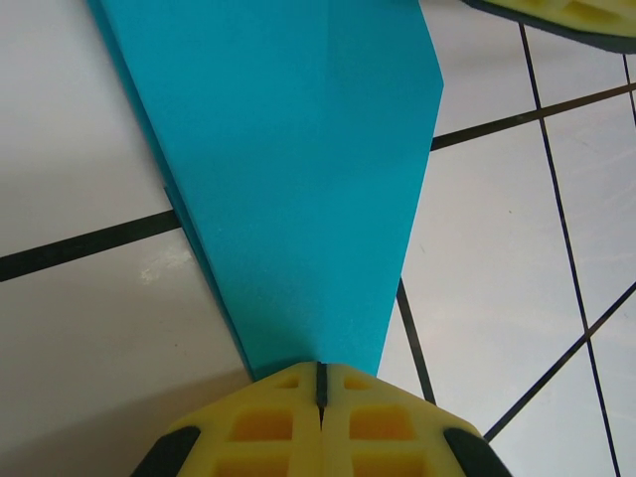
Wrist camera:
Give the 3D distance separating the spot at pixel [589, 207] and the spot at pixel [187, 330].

187 millimetres

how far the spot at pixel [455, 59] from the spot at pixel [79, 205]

123 millimetres

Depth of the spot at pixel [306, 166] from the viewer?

96 millimetres

